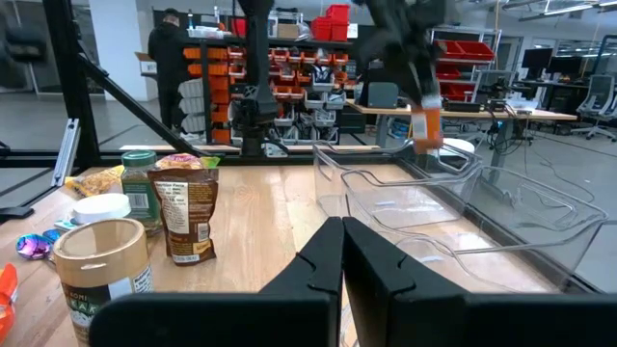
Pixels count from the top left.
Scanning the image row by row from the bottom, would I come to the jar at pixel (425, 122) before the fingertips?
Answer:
No.
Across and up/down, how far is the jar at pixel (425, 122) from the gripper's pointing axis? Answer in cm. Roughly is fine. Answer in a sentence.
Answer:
The gripper should go 17 centimeters to the right and 4 centimeters down.
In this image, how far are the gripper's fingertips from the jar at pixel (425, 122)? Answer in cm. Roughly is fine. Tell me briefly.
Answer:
Approximately 41 centimeters.
